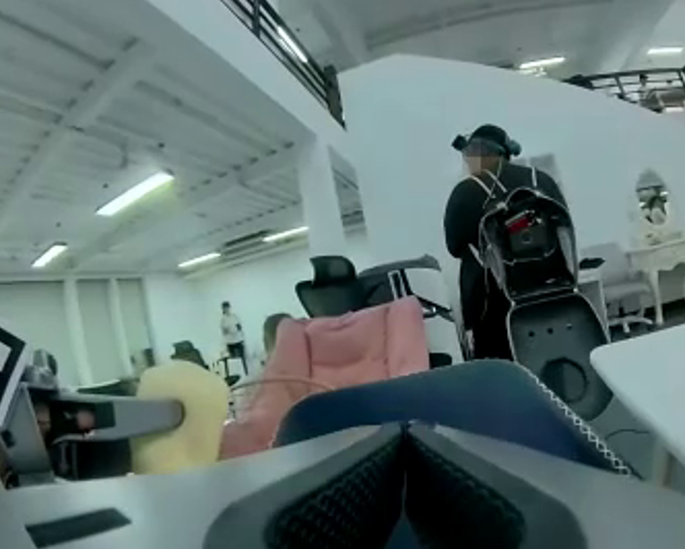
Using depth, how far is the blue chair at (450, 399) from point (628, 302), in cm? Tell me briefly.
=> Estimated: 323 centimeters.
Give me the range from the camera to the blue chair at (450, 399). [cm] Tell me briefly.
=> Around 31 centimeters.
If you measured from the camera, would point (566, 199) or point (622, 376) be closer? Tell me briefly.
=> Looks like point (622, 376).
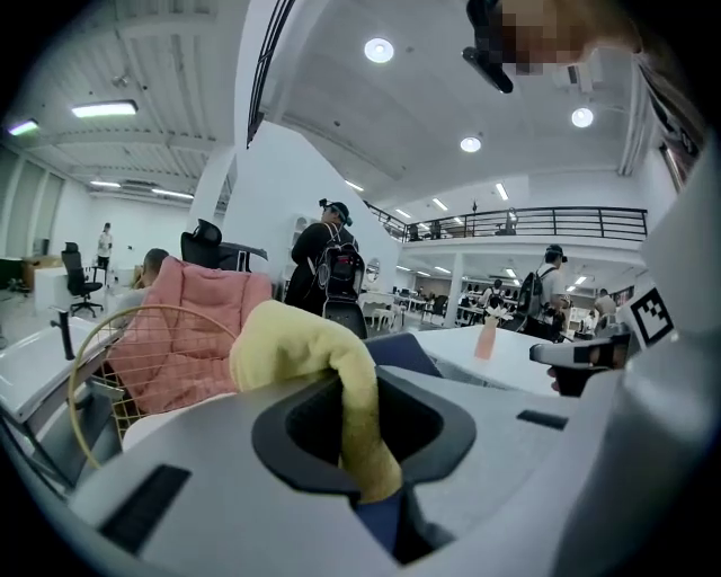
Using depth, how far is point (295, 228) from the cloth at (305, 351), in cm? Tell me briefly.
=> Estimated: 307 centimeters.
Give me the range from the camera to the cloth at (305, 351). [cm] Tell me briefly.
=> Around 8 centimeters.
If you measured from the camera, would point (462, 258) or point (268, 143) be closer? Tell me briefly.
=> Looks like point (268, 143).
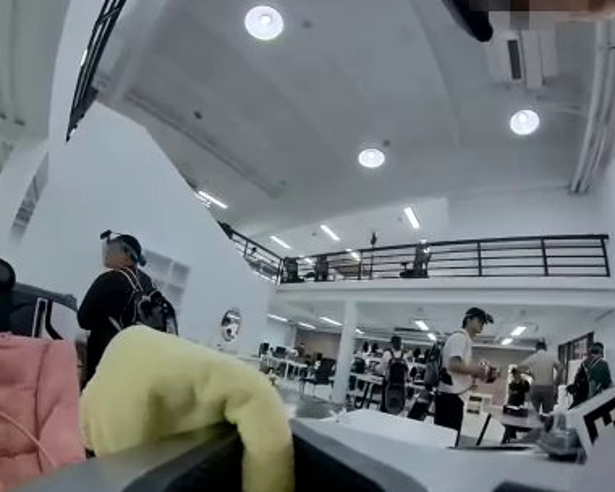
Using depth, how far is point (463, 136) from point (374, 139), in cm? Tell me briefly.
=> Estimated: 210 centimeters.
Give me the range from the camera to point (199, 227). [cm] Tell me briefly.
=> Around 357 centimeters.
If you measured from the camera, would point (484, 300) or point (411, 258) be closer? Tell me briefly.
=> Looks like point (484, 300).
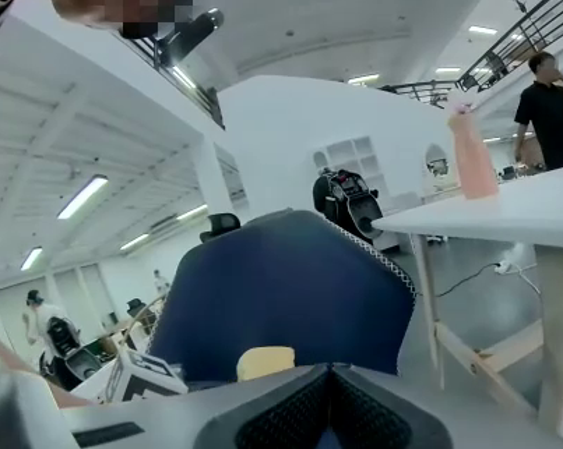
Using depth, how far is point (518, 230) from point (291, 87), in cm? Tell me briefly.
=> Estimated: 401 centimeters.
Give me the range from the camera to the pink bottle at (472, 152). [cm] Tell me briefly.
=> Around 23 centimeters.
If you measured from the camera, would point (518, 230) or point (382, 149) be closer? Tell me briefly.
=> Looks like point (518, 230).
